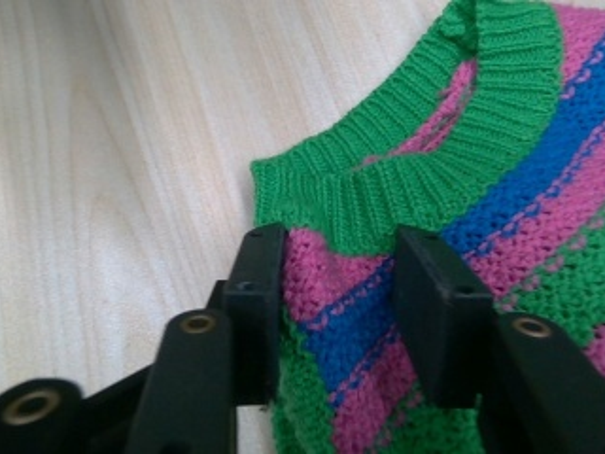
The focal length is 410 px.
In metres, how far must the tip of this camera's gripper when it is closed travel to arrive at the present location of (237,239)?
0.029

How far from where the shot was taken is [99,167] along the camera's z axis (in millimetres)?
128

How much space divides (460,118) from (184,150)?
0.081m

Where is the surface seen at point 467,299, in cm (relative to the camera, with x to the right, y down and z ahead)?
(2.6, 1.1, 6.4)

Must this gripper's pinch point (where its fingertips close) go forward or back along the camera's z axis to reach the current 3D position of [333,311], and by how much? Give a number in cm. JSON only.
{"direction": "back", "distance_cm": 3.0}

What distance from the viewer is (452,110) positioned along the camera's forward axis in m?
0.109

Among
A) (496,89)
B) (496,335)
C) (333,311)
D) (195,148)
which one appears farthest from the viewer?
(195,148)

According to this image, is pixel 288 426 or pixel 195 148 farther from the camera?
pixel 195 148

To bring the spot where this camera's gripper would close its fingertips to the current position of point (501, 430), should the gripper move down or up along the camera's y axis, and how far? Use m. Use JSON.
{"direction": "down", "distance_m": 0.023}

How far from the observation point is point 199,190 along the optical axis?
12.6 cm

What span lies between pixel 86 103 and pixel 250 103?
5.4 centimetres

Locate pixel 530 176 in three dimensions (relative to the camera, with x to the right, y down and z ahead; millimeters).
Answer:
(51, -11, 92)

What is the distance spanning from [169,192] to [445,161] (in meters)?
0.080

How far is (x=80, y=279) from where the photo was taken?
0.387 ft

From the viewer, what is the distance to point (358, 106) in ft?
0.417

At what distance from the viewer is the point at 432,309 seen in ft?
0.228

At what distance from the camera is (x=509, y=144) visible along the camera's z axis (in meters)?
0.098

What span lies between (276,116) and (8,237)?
9.0 cm

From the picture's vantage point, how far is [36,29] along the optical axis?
5.57 inches

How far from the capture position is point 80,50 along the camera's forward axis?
13.9 centimetres

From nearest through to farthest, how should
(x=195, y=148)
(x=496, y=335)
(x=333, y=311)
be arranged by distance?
(x=496, y=335)
(x=333, y=311)
(x=195, y=148)

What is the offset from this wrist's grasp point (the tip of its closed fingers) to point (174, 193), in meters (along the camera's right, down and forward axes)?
(-0.047, -0.017, 0.013)

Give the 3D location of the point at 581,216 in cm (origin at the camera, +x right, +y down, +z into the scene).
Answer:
(5.9, -0.2, 8.6)

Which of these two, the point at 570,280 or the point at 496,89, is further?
the point at 496,89

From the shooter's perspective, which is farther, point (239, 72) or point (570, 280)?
point (239, 72)

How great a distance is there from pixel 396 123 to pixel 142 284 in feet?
0.280

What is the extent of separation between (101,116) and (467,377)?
5.06 inches
